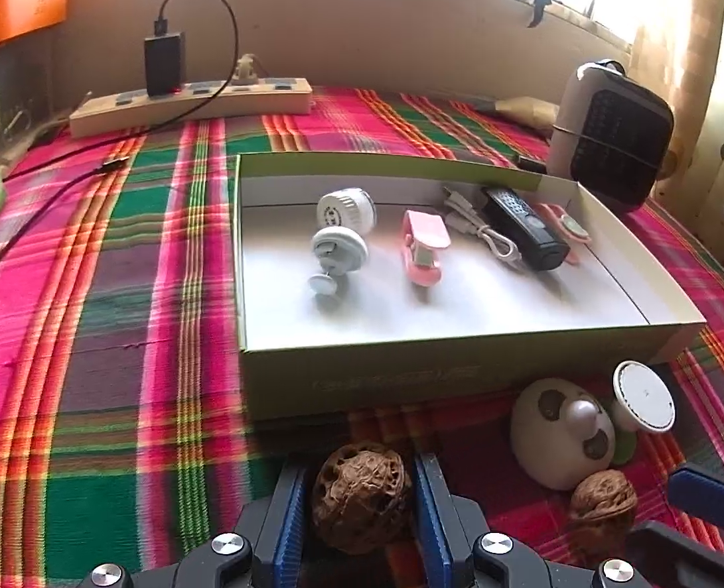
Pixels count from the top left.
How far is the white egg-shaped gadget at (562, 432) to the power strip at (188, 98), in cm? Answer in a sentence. distance from the white egg-shaped gadget at (562, 432) to the power strip at (188, 98) is roughly 40.6 cm
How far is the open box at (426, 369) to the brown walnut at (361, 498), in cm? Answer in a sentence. distance from the open box at (426, 369) to the brown walnut at (361, 498) is roughly 5.0 cm
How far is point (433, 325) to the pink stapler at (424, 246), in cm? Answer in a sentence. distance from point (433, 325) to the pink stapler at (424, 246) is roughly 3.6 cm
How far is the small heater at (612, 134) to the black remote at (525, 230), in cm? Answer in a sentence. distance from the small heater at (612, 134) to the black remote at (525, 230) is roughly 18.4 cm
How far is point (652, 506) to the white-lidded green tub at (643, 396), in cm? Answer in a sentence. distance from point (652, 506) to the white-lidded green tub at (643, 396) is roughly 5.1 cm
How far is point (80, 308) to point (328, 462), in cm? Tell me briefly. distance from point (80, 308) to point (328, 462) is roughly 14.1 cm
